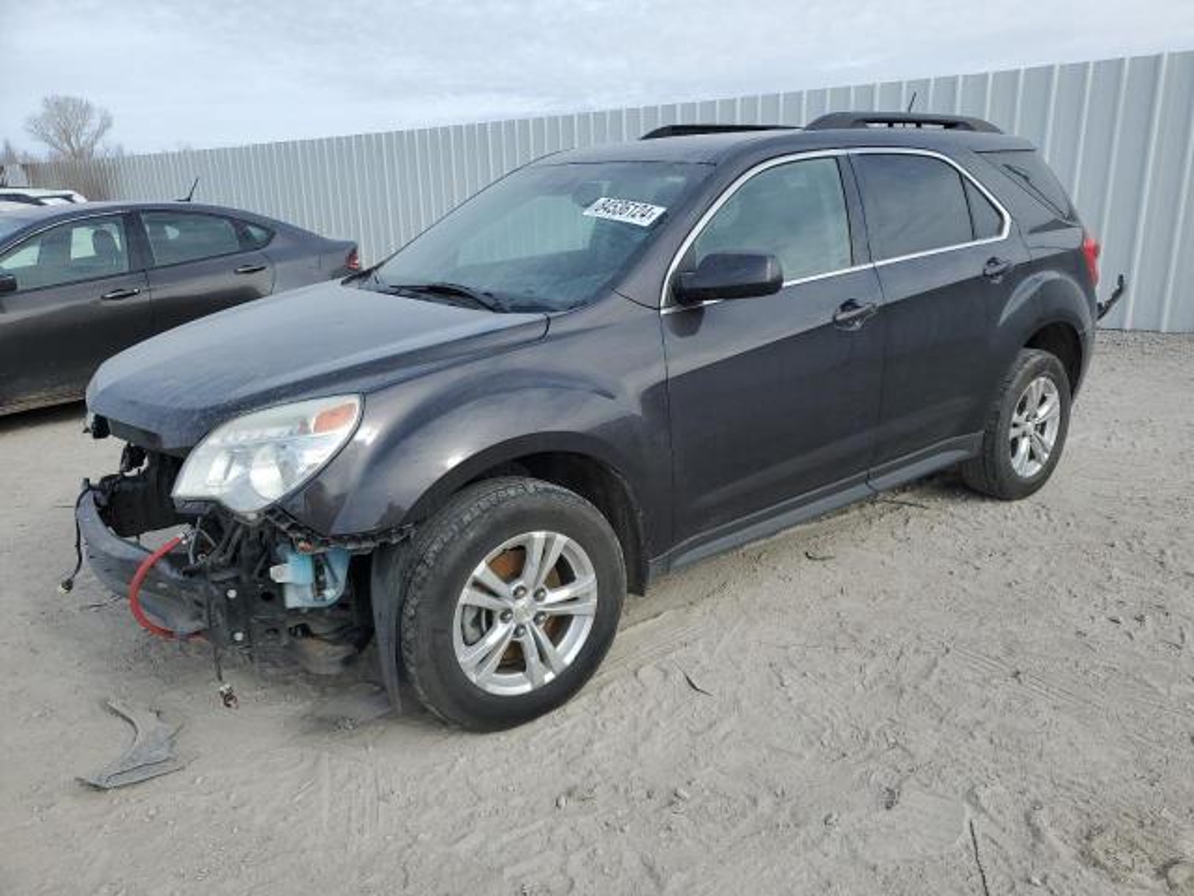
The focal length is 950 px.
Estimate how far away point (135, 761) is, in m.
2.855
